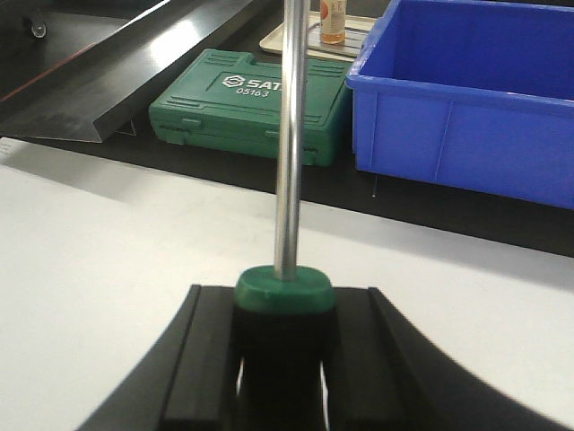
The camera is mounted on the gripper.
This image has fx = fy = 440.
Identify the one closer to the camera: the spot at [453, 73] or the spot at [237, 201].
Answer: spot at [237, 201]
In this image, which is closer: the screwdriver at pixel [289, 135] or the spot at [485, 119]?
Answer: screwdriver at pixel [289, 135]
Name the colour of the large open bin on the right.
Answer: Blue
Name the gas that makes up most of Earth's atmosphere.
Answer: Nitrogen
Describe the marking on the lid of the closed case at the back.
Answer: It has a logo and lettering with the number 05163 beneath it, in a light colour.
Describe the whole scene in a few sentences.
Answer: A gripper with dark fingers holds a tool with a shiny metal shaft and a green-topped handle above a white surface. Behind the surface are a closed case, an open plastic bin and a sloping metal piece. A bottle stands on a tray at the back.
